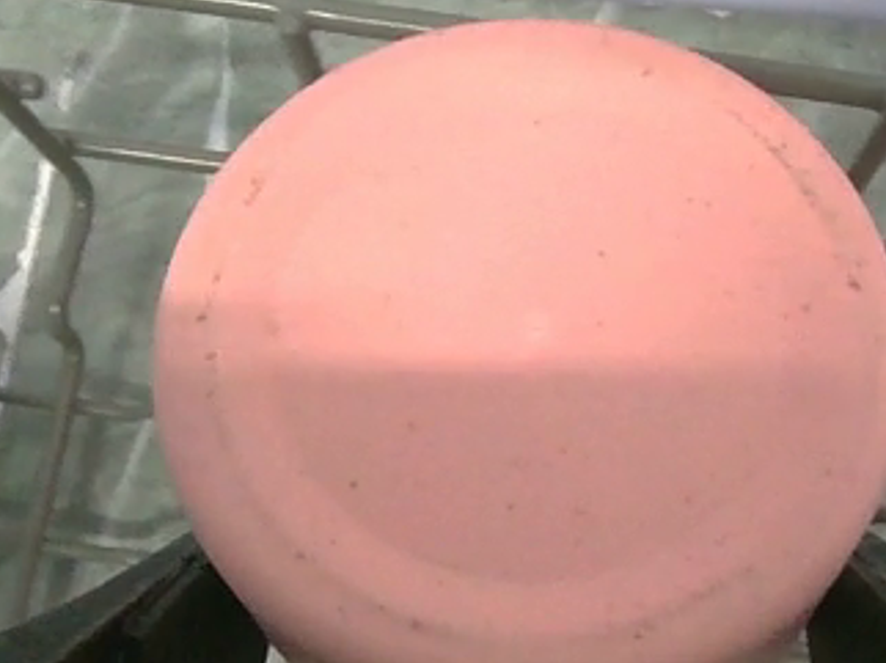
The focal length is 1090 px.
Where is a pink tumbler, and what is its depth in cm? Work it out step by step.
Pixel: (526, 348)
Edge pixels: (193, 210), (824, 591)
Span in pixels = sqrt((824 - 193)^2 + (591 - 210)^2) = 737 px
True span ≈ 7.1 cm
Depth = focal length * true span / span in pixels = 1090 * 7.1 / 737 = 10.5 cm
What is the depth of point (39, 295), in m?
0.235
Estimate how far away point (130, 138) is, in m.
0.243
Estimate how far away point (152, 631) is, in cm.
9.7
